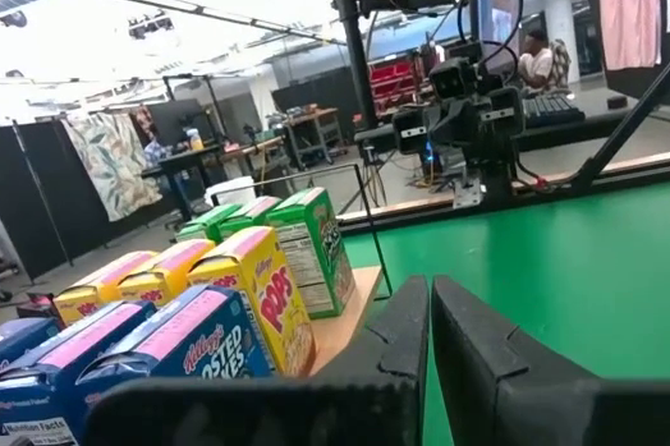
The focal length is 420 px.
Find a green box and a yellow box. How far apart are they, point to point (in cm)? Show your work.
Green box: at (303, 217), depth ≈ 39.7 cm
Yellow box: at (243, 266), depth ≈ 28.6 cm
Difference in the image plane ≈ 3.9 cm
Depth difference = 39.7 - 28.6 = 11.1 cm
Straight-line distance = sqrt(difference in the image plane^2 + depth difference^2) = sqrt(3.9^2 + 11.1^2) = 11.8 cm
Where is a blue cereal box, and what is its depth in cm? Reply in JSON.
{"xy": [36, 403], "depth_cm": 18.2}
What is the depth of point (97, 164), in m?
5.196
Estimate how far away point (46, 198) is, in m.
4.675
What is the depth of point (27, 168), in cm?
453.3
